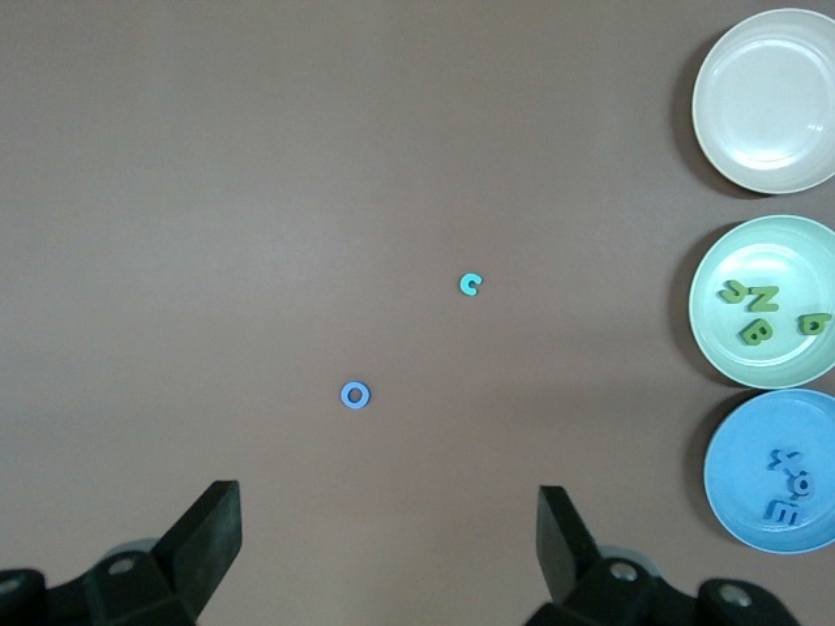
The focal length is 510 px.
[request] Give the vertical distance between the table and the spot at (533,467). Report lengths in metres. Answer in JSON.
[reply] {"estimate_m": 0.000}
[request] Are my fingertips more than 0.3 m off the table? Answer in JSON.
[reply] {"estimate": true}
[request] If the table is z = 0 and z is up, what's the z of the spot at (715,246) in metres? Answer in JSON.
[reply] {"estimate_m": 0.023}
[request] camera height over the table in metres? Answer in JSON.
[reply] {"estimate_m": 0.600}
